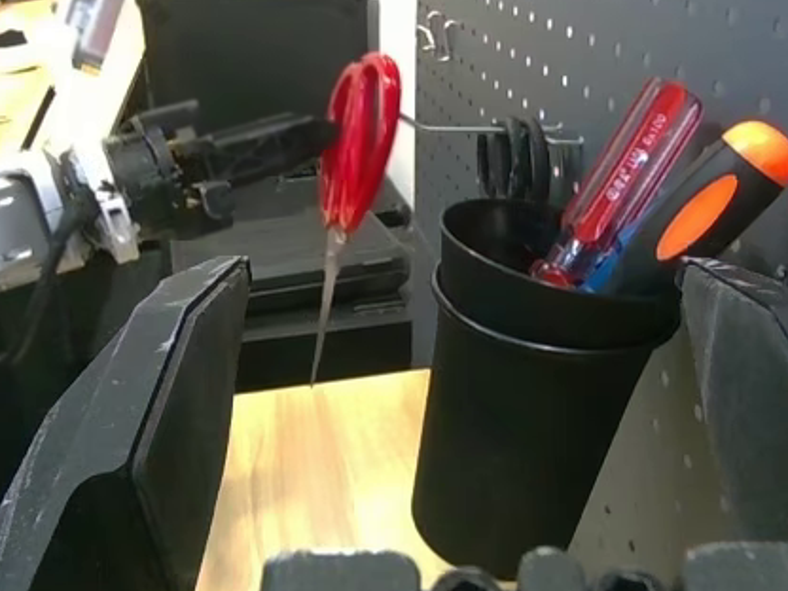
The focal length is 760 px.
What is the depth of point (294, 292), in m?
1.02
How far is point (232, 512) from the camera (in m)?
0.56
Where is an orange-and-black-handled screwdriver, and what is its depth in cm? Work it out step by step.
Position in the image: (724, 192)
Endpoints: (666, 192), (724, 249)
Size in pixels = √((724 − 666)² + (249 − 192)²) = 81 px
True size ≈ 2.3 cm
Distance from the camera = focal length × true size / size in pixels = 760 × 2.3 / 81 = 21.6 cm
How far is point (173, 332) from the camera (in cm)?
9.7
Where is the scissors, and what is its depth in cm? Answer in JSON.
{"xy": [366, 99], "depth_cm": 35.4}
